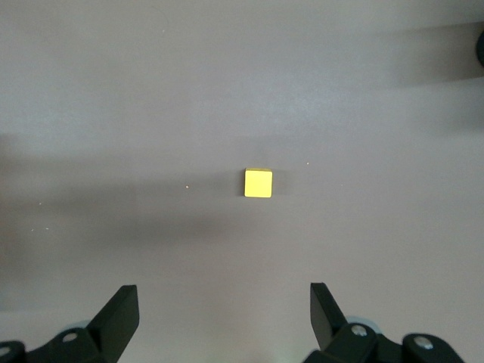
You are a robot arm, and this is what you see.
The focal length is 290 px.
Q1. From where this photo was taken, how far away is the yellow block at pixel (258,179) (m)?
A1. 0.542

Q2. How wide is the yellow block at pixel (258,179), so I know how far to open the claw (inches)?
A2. 1.9

